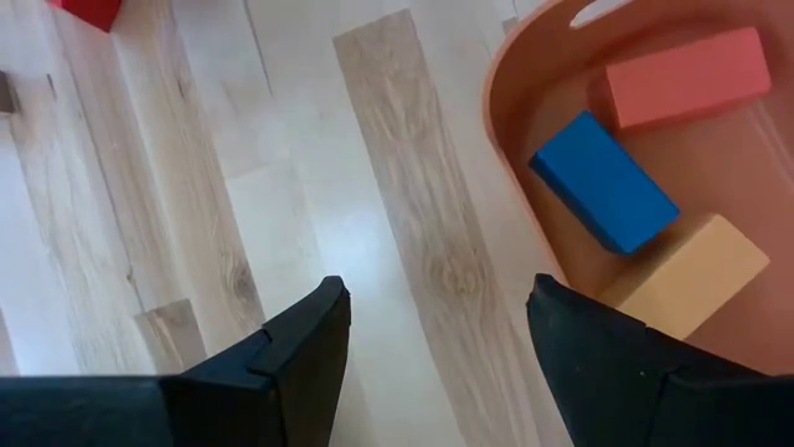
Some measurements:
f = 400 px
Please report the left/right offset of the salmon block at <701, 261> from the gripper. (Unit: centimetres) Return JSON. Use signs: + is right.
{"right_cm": 12}
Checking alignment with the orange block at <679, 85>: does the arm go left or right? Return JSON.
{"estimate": "right"}
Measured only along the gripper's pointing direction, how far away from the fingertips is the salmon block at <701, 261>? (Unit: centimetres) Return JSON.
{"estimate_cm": 6}
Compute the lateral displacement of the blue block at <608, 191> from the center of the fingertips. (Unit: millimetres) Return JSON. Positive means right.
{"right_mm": 81}
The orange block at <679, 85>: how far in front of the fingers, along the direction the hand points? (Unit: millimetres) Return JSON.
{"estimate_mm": 86}
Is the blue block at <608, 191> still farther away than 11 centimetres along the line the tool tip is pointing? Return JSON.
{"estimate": false}
